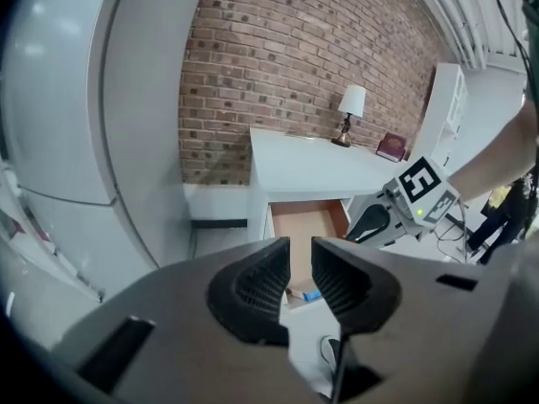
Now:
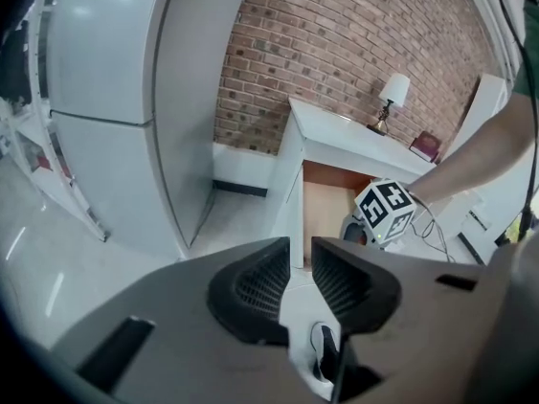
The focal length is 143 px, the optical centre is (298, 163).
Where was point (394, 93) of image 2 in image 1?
[353, 103]
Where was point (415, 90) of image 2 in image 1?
[373, 95]
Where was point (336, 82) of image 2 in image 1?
[294, 105]
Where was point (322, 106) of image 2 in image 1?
[284, 130]
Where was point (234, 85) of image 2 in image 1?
[193, 125]
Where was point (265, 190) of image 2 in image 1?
[245, 221]
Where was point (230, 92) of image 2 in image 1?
[190, 132]
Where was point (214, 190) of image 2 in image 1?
[195, 230]
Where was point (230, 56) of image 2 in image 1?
[184, 97]
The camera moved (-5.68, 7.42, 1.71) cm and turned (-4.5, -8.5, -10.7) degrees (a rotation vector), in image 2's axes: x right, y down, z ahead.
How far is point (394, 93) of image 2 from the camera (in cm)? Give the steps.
In image 1: (353, 103)
Lens distortion: too large to triangulate
Depth by eye ~ 68.8 cm
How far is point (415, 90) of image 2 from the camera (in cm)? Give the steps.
In image 1: (373, 95)
Lens distortion: too large to triangulate
Depth by eye ~ 83.4 cm
